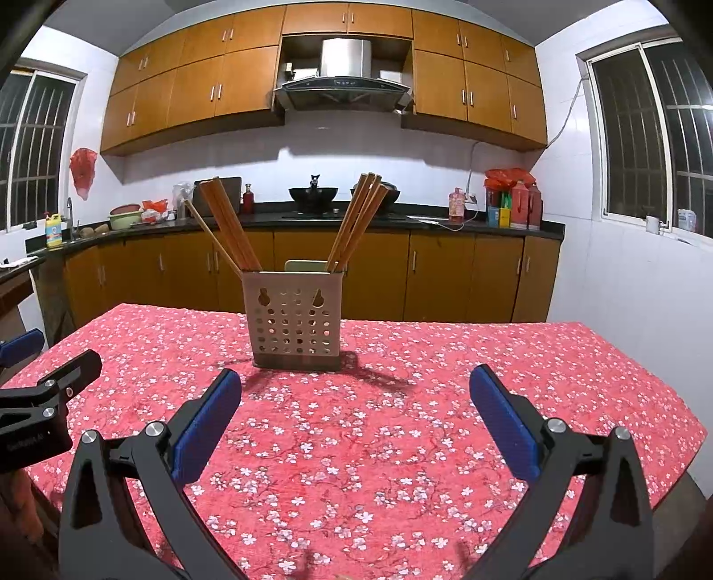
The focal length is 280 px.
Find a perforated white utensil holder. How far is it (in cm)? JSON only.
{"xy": [293, 311], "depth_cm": 34.9}
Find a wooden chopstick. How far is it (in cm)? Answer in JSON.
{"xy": [365, 182], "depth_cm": 27.5}
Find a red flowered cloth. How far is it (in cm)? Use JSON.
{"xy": [370, 470], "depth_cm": 21.8}
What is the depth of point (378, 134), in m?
1.836
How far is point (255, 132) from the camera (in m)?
1.769
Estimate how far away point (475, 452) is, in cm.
22.9
